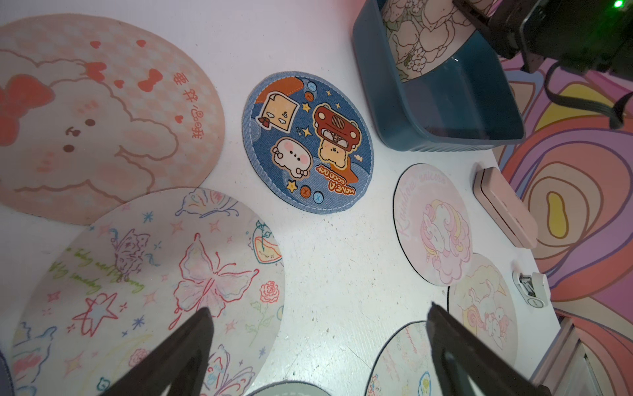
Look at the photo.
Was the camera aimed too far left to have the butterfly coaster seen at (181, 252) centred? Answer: no
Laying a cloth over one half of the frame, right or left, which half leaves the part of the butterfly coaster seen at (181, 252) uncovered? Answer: right
